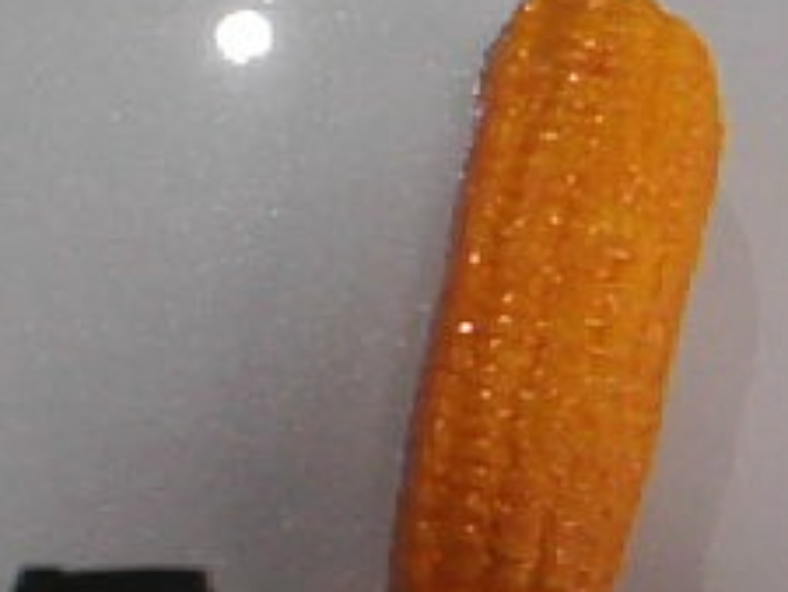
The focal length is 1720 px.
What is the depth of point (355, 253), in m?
0.336
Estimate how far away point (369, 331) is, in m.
0.329
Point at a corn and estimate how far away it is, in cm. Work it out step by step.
Position in the image: (590, 176)
Edge pixels: (432, 342), (662, 390)
Apparent span = √((662 - 432)² + (390 - 342)²) = 235 px
Real span ≈ 3.9 cm
Depth = focal length × real span / apparent span = 1720 × 3.9 / 235 = 28.5 cm
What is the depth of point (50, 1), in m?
0.363
